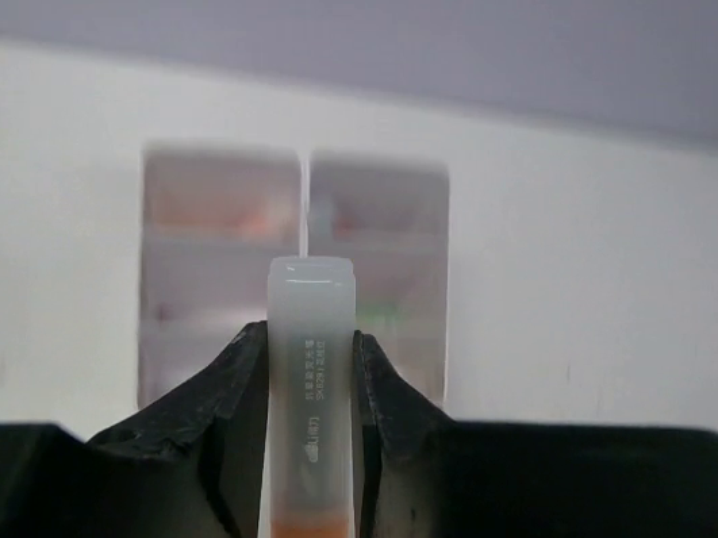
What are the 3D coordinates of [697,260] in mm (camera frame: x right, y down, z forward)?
(384, -10, 620)

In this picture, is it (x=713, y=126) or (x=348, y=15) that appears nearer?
(x=348, y=15)

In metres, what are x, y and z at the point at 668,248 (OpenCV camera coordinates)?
(0.352, -0.023, 0.618)

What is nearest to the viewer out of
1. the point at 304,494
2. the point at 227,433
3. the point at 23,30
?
the point at 227,433

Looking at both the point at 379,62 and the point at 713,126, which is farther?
the point at 713,126

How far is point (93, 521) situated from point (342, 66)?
1.662 ft

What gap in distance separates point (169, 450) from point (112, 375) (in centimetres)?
35.3

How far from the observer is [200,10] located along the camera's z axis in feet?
1.469

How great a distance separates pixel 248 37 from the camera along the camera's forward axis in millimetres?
472

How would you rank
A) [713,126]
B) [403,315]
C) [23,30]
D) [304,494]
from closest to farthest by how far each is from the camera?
[304,494], [403,315], [23,30], [713,126]

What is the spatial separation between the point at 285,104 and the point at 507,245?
26.7 cm

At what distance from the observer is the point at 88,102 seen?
50.4 centimetres

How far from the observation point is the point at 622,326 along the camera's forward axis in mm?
536

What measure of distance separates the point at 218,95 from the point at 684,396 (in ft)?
1.753

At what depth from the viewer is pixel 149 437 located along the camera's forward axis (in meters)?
0.072

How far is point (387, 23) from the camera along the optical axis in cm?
47.1

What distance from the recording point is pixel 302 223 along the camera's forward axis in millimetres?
355

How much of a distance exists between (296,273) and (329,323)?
0.054ft

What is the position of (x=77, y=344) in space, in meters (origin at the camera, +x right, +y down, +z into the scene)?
(-0.208, 0.056, 0.380)

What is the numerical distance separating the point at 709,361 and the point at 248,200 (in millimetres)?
489

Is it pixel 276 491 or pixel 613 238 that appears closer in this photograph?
pixel 276 491

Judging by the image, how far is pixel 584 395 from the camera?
18.84 inches

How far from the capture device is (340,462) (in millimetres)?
152
